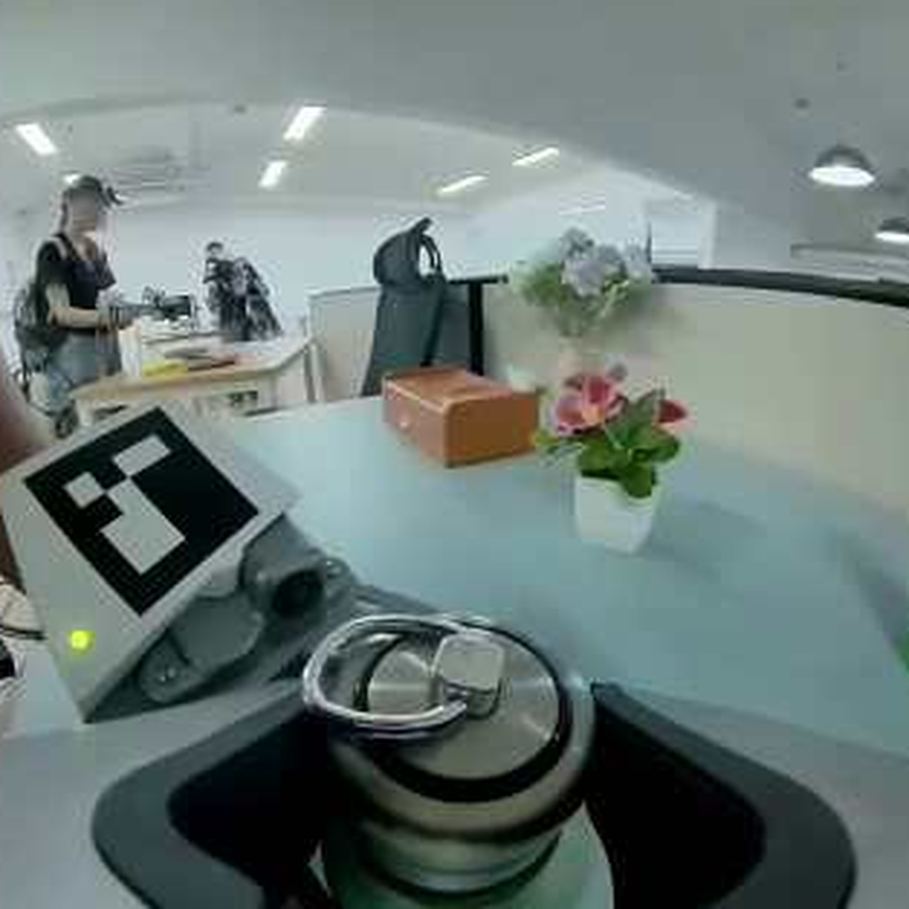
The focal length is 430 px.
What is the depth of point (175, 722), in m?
0.070
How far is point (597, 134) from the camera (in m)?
2.966
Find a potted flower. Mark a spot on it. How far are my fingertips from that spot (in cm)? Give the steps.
Where the fingertips would meet: pixel (444, 681), depth: about 10.7 cm
Potted flower: pixel (618, 438), depth: about 31.2 cm
Forward = object depth - fingertip depth = 31.2 - 10.7 = 20.5 cm
Right of the fingertips: about 11.5 cm
Down from the fingertips: about -8.1 cm
Distance = sqrt(forward^2 + right^2 + down^2) = sqrt(20.5^2 + 11.5^2 + (-8.1)^2) = 24.9 cm
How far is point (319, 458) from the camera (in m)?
0.569
